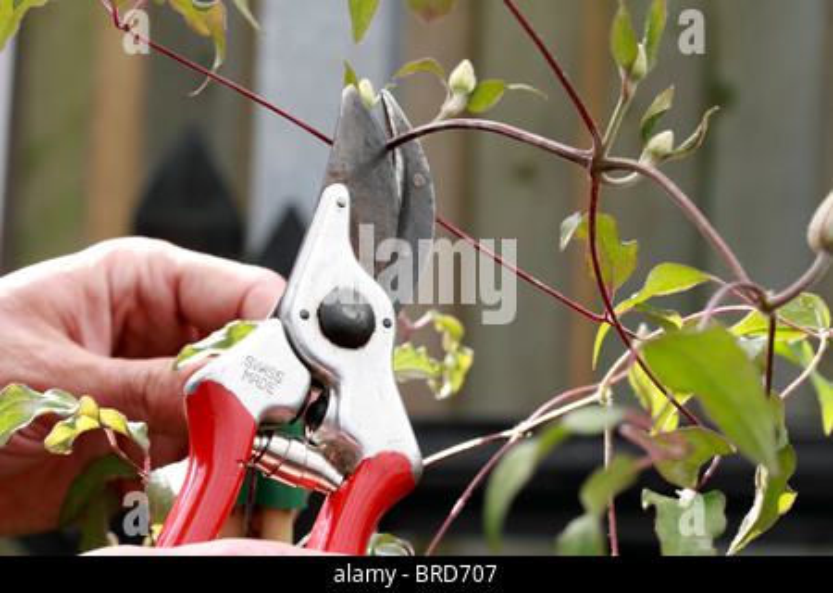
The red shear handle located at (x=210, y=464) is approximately 16 mm in width.
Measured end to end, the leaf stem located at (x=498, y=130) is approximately 50 mm.
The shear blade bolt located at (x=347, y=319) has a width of 16 mm.
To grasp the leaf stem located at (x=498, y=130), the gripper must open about 3 mm.
